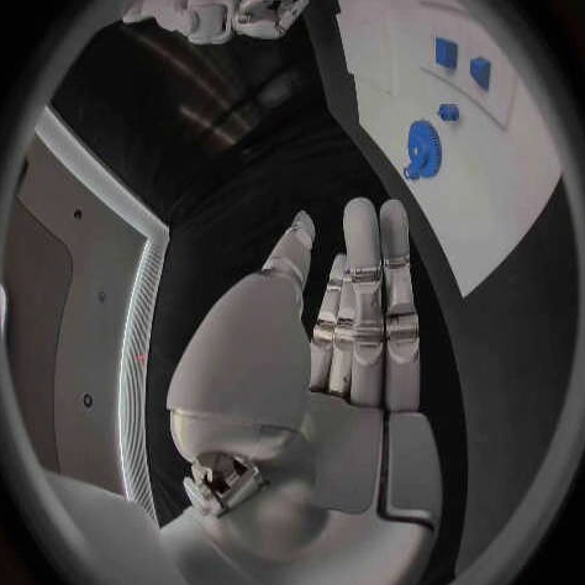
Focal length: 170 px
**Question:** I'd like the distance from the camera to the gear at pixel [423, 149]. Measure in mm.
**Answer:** 133 mm

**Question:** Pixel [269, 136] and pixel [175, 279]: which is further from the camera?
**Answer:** pixel [175, 279]

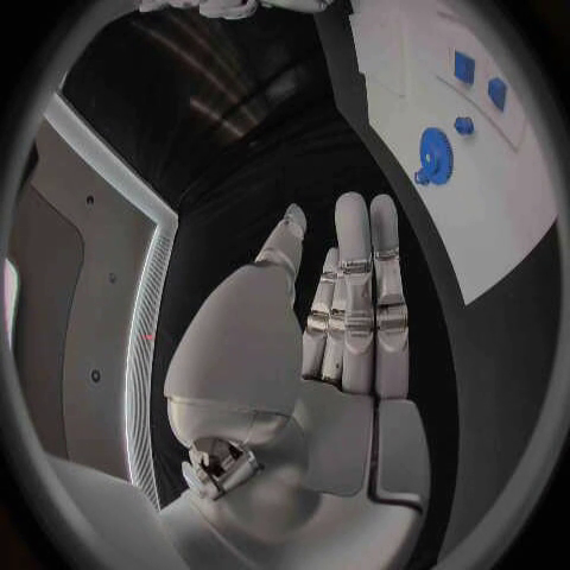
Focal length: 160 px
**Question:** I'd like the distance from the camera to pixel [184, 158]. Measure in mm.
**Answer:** 1044 mm

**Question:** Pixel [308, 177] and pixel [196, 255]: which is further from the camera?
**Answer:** pixel [196, 255]

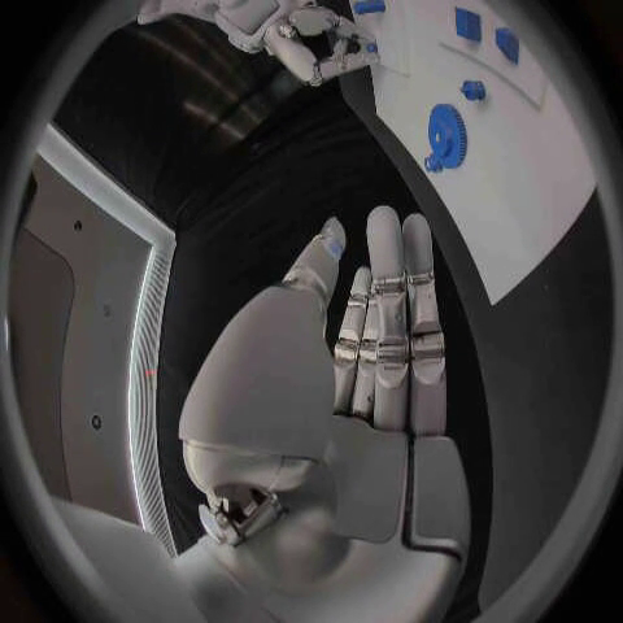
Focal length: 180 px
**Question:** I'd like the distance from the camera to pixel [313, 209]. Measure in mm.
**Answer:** 856 mm

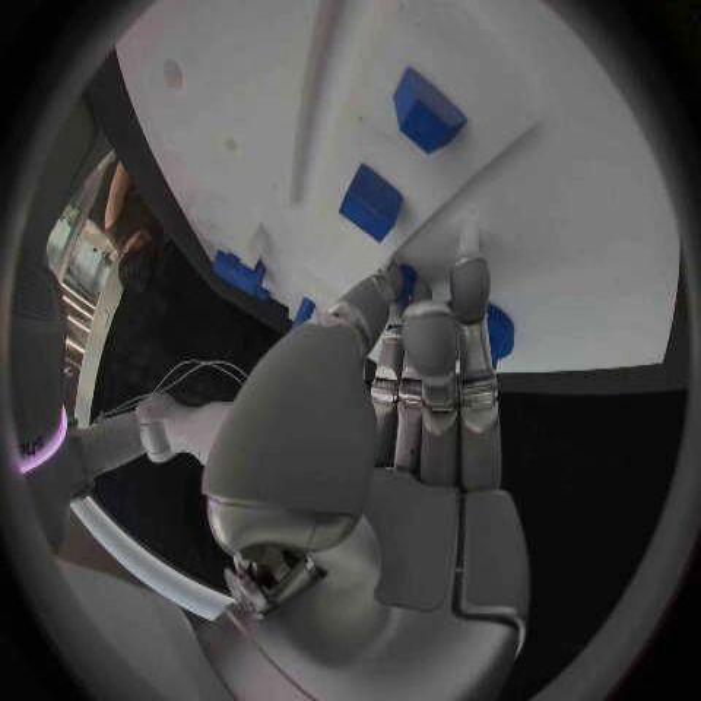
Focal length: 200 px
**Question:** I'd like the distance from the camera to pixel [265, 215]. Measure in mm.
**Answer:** 121 mm

